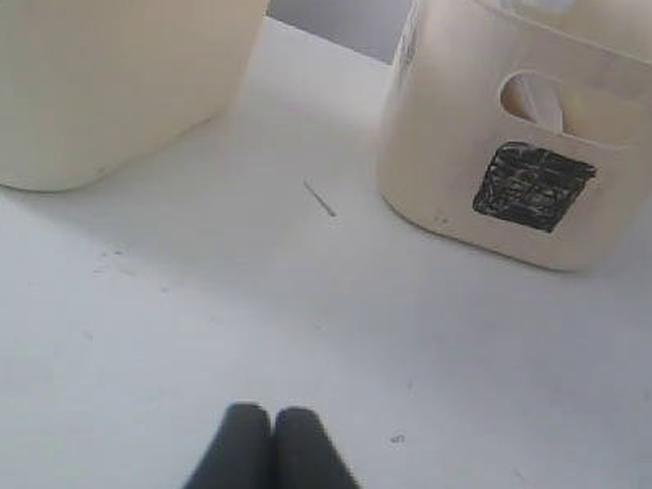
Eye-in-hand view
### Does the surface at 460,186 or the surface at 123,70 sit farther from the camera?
surface at 460,186

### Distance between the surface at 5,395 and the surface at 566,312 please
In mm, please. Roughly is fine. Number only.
323

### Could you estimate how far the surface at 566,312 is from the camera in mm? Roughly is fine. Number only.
492

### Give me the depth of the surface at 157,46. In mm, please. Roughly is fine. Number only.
426

